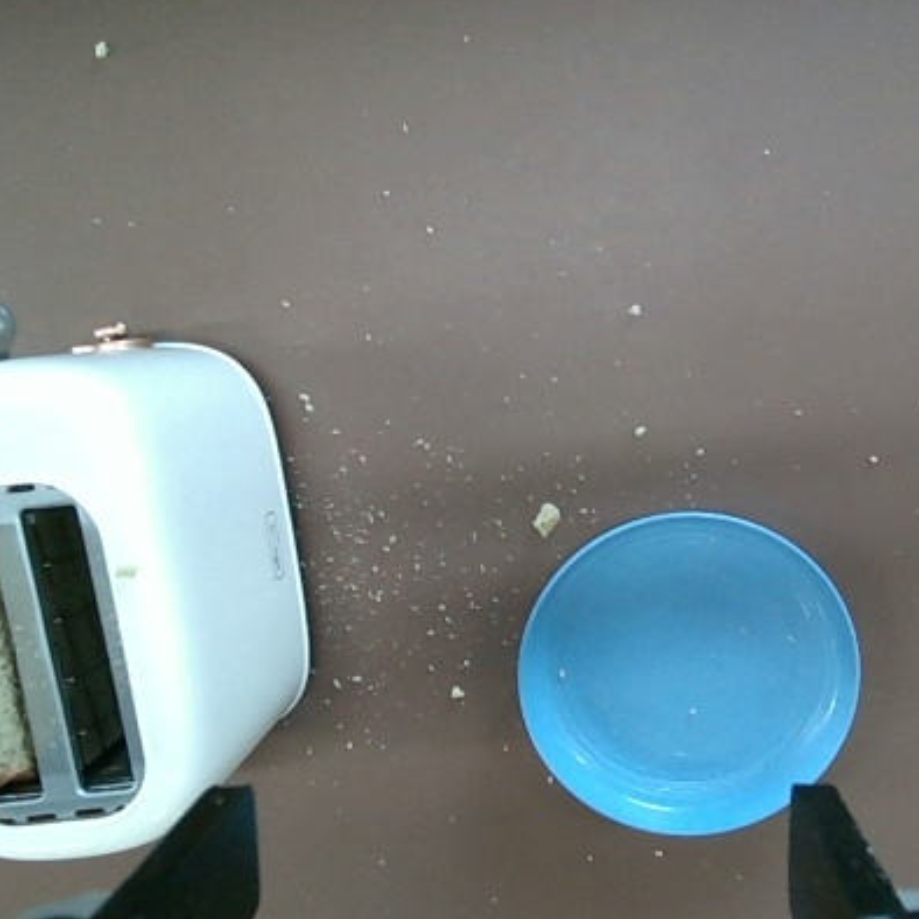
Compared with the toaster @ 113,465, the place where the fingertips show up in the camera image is lower.
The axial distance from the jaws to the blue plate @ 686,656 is 371 mm.
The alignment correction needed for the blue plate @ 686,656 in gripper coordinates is 71 mm right and 87 mm down.
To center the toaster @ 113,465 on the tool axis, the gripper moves 185 mm left and 43 mm up.
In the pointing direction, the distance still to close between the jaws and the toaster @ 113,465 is 212 mm.
